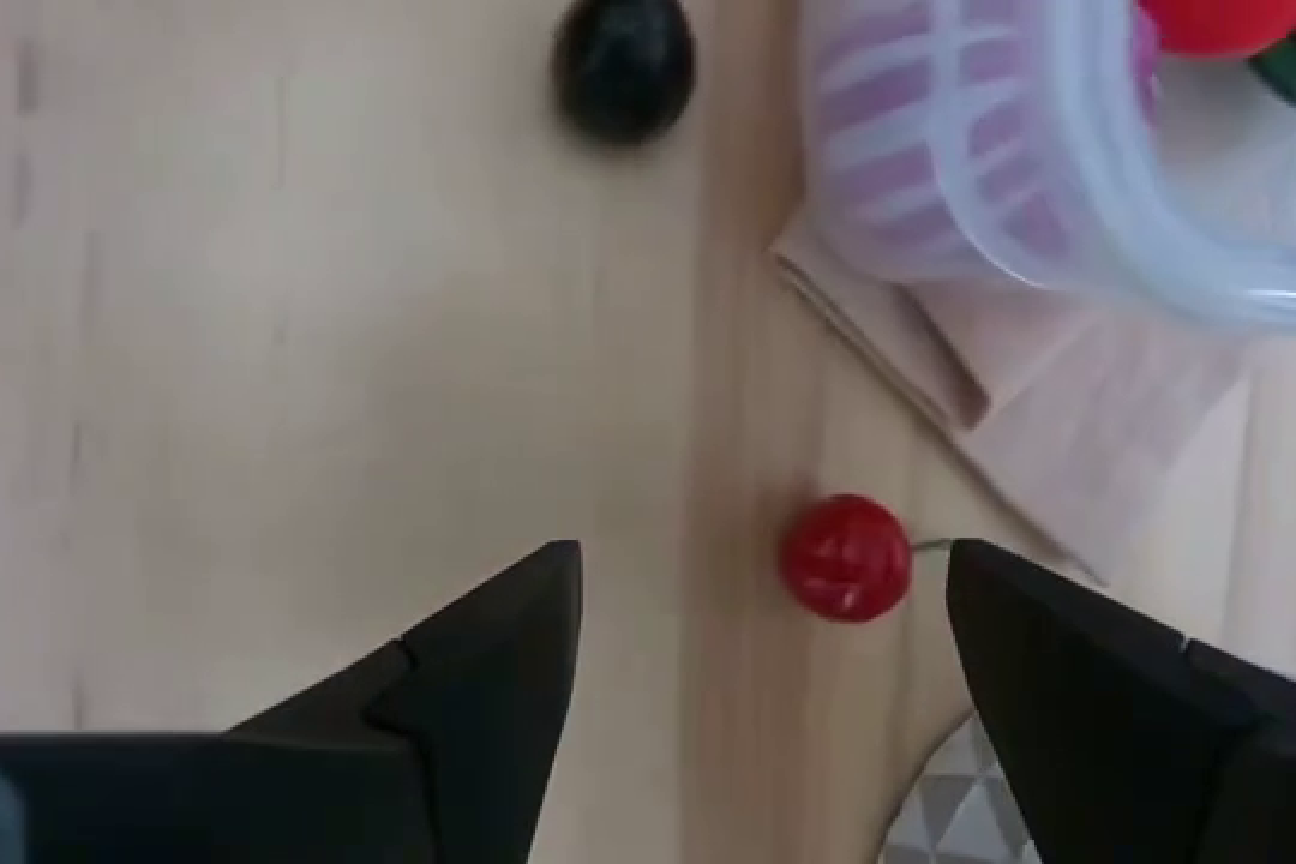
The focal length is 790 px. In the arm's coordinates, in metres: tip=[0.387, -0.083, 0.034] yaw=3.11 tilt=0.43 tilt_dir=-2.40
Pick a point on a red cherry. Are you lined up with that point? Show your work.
Red cherry: pixel (846, 553)
Where the gripper would land: (704, 531)
Offset right in the picture: about 0.021 m
Offset up in the picture: about -0.002 m
Picture right, in the arm's axes = (cos(yaw), sin(yaw)) = (cos(3.11), sin(3.11)) = (-1.000, 0.032)
Picture up, in the arm's axes = (-sin(yaw), cos(yaw)) = (-0.032, -1.000)
Move = offset right * picture right + offset up * picture up = 0.021 * (-1.000, 0.032) + (-0.002) * (-0.032, -1.000) = (-0.021, 0.003) m
New position = tip + move = (0.387, -0.083) + (-0.021, 0.003) = (0.366, -0.080) m
Length of the move = sqrt((-0.021)^2 + 0.003^2) = 0.021 m
Lined up (within 0.02 m)? 0.021 >= 0.02, so no
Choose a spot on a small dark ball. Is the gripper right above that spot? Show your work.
Small dark ball: pixel (622, 63)
Where the gripper would land: (704, 531)
Offset right in the picture: about -0.018 m
Offset up in the picture: about 0.073 m
Picture right, in the arm's axes = (cos(yaw), sin(yaw)) = (cos(3.11), sin(3.11)) = (-1.000, 0.032)
Picture up, in the arm's axes = (-sin(yaw), cos(yaw)) = (-0.032, -1.000)
Move = offset right * picture right + offset up * picture up = -0.018 * (-1.000, 0.032) + 0.073 * (-0.032, -1.000) = (0.016, -0.074) m
New position = tip + move = (0.387, -0.083) + (0.016, -0.074) = (0.403, -0.157) m
Length of the move = sqrt(0.016^2 + (-0.074)^2) = 0.076 m
Lined up (within 0.02 m)? 0.076 >= 0.02, so no
